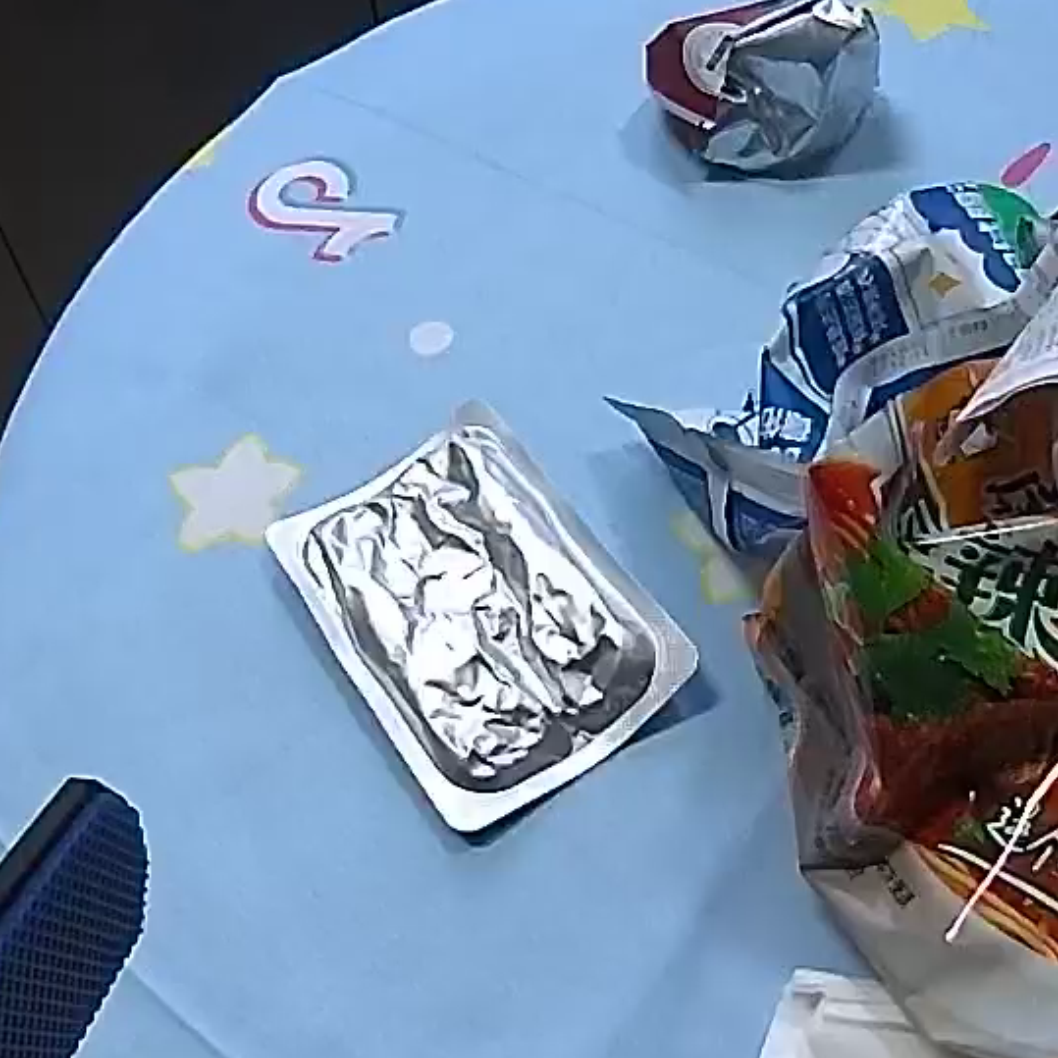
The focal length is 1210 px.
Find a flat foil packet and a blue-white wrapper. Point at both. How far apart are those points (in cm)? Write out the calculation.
Flat foil packet: at (483, 619), depth ≈ 28.0 cm
Blue-white wrapper: at (866, 320), depth ≈ 28.0 cm
Difference across the image ≈ 11.4 cm
Depth difference = 28.0 - 28.0 = 0.0 cm
Distance = √(difference across the image² + depth difference²) = √(11.4² + 0.0²) = 11.4 cm
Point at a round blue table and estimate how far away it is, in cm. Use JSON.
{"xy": [472, 1029], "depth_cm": 22.8}
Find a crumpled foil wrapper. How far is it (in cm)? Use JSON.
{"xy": [770, 83], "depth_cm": 37.4}
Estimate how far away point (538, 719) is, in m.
0.27
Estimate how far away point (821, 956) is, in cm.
23.6
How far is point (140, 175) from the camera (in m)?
0.89
